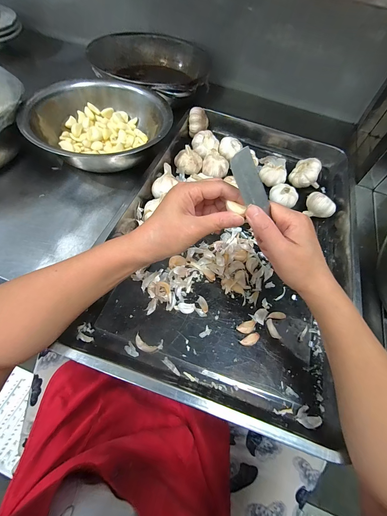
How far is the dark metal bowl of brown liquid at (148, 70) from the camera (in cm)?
62.9
